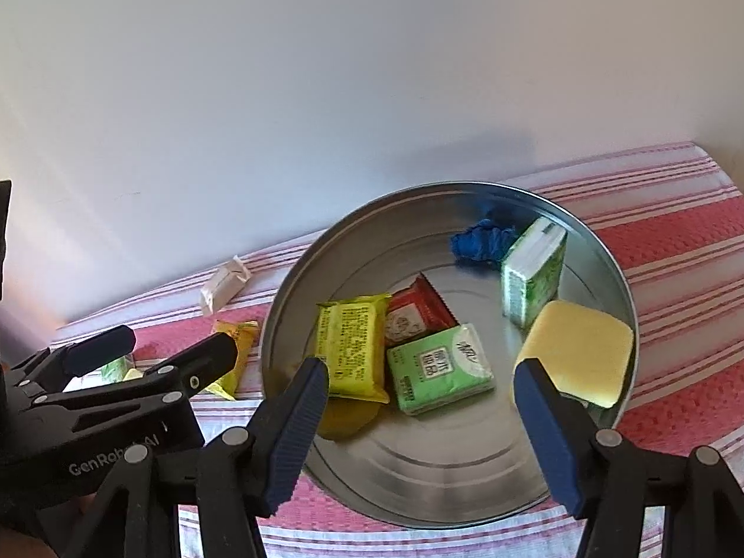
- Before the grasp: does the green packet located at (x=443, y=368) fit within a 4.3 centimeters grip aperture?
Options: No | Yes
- No
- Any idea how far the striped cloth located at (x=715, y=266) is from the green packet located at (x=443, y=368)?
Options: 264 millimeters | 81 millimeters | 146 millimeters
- 264 millimeters
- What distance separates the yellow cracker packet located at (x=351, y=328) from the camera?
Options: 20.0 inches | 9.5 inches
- 9.5 inches
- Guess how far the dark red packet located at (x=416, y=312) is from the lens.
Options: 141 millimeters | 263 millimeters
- 263 millimeters
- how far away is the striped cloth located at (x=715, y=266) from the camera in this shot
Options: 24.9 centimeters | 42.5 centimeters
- 24.9 centimeters
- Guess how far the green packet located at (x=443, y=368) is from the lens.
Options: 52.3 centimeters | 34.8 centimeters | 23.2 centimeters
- 23.2 centimeters
